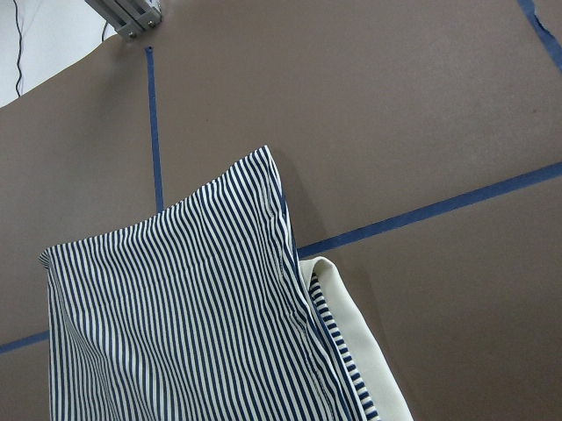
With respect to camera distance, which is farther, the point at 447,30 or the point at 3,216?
the point at 3,216

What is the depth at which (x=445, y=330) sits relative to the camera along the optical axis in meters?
0.29

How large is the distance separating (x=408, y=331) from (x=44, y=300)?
0.42m

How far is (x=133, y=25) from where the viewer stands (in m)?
0.55

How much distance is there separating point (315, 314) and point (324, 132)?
0.17m

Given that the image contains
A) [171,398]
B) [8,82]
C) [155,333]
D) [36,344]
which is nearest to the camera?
[171,398]

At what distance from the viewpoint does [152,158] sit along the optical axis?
48.1cm

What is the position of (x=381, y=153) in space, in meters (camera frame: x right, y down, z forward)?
(0.088, -0.049, 0.359)

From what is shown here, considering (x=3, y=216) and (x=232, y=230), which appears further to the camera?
(x=3, y=216)

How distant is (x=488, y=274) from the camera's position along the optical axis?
29.3 cm

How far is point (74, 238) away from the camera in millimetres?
494

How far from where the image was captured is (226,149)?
0.44 meters

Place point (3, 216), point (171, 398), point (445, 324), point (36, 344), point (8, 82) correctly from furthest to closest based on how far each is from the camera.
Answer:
point (8, 82) > point (3, 216) > point (36, 344) > point (171, 398) > point (445, 324)

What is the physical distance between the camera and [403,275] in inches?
12.51

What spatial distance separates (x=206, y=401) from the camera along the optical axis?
1.117 ft

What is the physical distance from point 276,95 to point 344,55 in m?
0.08

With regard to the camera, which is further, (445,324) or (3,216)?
(3,216)

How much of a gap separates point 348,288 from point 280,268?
2.28 inches

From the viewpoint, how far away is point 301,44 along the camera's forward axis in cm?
44.1

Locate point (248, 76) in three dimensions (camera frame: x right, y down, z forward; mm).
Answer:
(-37, -150, 459)

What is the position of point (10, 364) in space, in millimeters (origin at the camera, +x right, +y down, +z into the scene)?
(-314, 180, 468)

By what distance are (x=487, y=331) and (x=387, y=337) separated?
69mm

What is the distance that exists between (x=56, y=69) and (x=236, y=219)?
685mm
